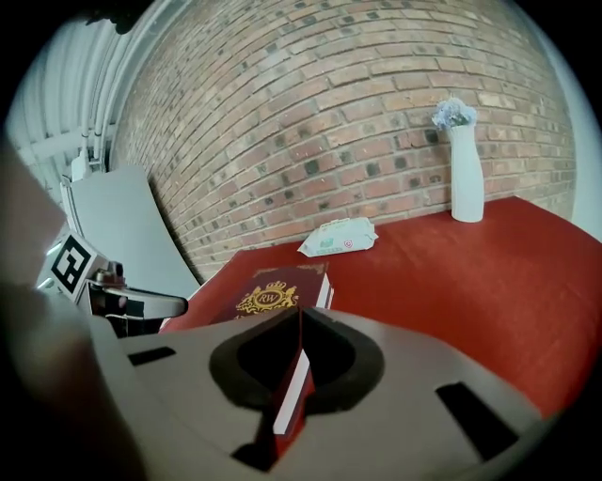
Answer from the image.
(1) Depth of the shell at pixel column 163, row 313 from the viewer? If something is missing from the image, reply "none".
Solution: none
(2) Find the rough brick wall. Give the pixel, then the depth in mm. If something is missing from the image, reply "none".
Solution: column 329, row 121, 338 millimetres
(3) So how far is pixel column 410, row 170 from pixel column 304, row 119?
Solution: About 347 millimetres.
